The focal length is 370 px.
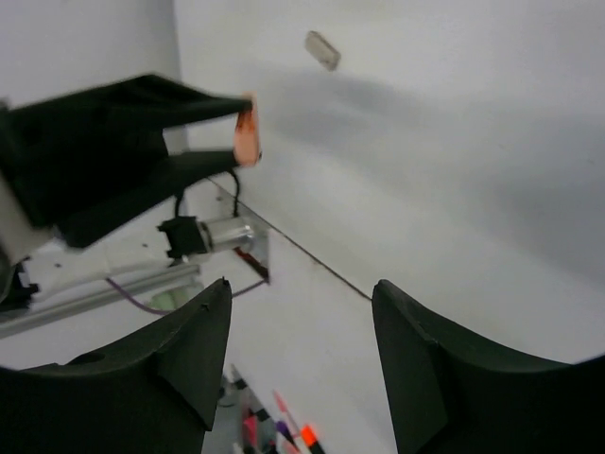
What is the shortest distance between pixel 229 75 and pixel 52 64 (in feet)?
1.26

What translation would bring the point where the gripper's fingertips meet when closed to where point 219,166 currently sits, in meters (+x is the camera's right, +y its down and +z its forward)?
(-0.053, -0.062, 0.082)

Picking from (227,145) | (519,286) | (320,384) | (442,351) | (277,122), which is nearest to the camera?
(442,351)

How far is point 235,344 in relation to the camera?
37.86 inches

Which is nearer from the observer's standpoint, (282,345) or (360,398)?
(360,398)

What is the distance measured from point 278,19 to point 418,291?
39.2 cm

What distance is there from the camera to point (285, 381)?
77.0 cm

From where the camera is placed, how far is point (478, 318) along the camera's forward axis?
0.36 m

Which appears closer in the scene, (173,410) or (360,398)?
(173,410)

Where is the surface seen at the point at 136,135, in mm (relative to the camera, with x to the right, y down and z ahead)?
(-112, -62, 239)

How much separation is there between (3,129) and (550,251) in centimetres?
36.4

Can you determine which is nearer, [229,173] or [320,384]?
[320,384]

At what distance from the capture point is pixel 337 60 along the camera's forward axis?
424 mm

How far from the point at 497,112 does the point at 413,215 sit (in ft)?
0.43

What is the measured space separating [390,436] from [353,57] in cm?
49.9

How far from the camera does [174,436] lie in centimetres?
8.2

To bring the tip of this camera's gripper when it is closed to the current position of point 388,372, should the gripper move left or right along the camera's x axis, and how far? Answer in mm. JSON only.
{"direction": "right", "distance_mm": 29}

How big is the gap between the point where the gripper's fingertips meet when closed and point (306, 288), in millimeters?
459

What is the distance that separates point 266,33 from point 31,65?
0.51 meters

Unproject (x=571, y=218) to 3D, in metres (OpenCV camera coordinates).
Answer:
(0.197, -0.010, 0.276)

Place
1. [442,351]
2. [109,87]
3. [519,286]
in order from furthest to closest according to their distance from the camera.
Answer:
[519,286], [109,87], [442,351]

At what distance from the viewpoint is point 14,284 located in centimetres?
46.8

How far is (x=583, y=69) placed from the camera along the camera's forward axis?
0.813 feet

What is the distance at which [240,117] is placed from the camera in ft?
0.74

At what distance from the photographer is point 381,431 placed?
539mm

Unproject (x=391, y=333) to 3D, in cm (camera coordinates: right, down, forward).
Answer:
(2.6, 3.2, 11.8)

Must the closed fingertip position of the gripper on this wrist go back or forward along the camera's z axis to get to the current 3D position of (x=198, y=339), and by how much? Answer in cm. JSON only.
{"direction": "back", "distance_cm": 4.9}
